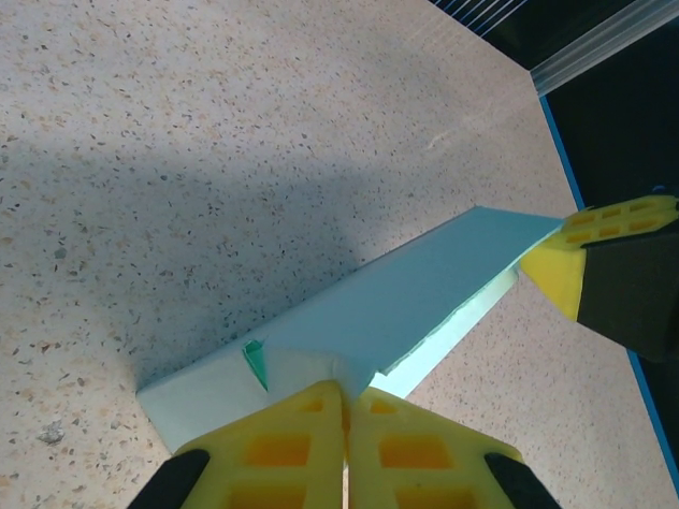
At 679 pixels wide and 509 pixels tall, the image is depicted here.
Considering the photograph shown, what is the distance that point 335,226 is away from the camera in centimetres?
28.6

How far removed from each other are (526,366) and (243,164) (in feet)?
1.023

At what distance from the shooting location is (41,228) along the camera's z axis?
175 millimetres

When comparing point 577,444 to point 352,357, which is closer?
point 352,357

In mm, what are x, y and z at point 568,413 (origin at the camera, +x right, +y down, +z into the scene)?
(226, 157, 408)

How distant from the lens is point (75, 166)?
0.626 ft

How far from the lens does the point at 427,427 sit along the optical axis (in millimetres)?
71

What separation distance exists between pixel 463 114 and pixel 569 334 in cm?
27.6

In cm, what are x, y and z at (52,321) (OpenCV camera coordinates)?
(-11.6, 2.7, 16.7)

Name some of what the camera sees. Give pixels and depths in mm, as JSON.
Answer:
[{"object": "paper box", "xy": [405, 303], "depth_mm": 118}]

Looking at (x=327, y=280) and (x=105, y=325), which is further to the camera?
(x=327, y=280)

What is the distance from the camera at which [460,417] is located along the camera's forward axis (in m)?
0.305

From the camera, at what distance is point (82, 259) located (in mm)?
181

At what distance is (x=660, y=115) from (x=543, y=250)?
599 millimetres

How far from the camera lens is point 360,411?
76mm

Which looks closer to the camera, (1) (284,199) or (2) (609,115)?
(1) (284,199)

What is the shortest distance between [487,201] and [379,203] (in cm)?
17.2

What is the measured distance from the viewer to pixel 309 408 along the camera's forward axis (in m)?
0.080
